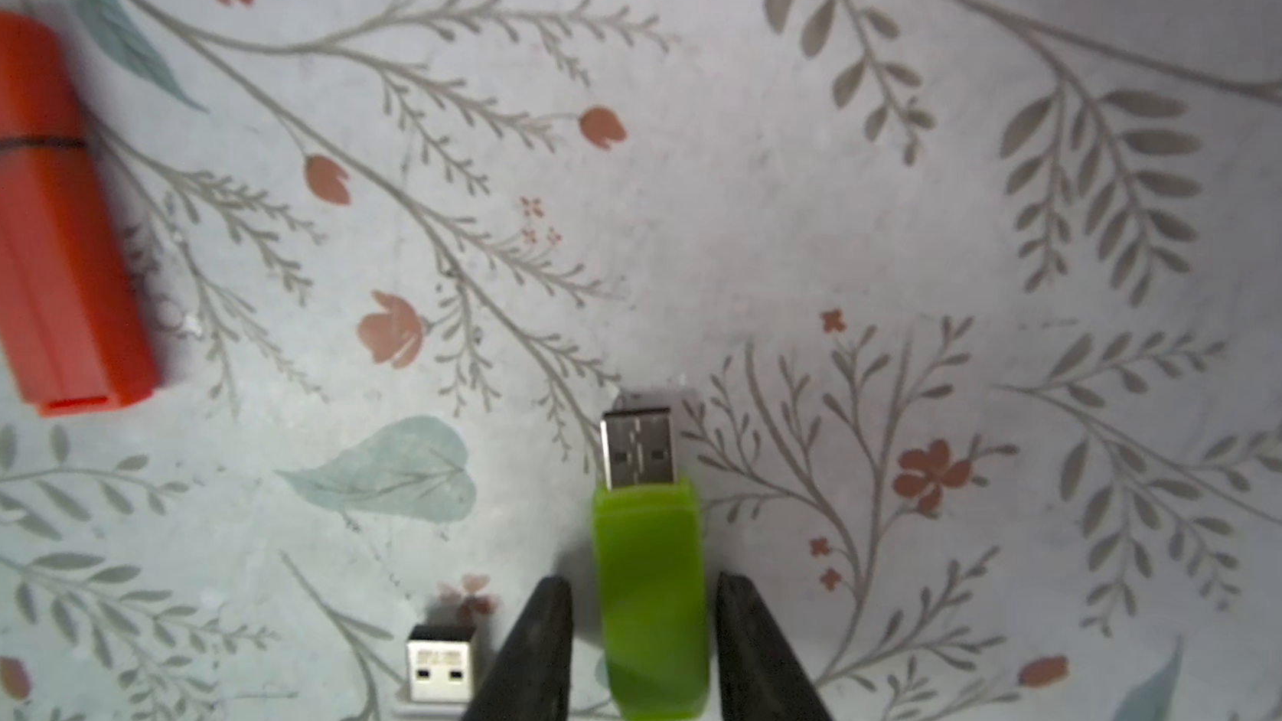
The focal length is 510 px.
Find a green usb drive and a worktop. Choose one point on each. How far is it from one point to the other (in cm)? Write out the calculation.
Green usb drive: pixel (651, 606), depth ≈ 8.8 cm
Worktop: pixel (831, 185), depth ≈ 8.2 cm
Offset in the image plane ≈ 7.2 cm
Depth offset = 8.8 - 8.2 = 0.6 cm
Distance = √(offset in the image plane² + depth offset²) = √(7.2² + 0.6²) = 7.2 cm
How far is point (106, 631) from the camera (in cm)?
9.9
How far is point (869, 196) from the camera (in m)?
0.083
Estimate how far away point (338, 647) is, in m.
0.100
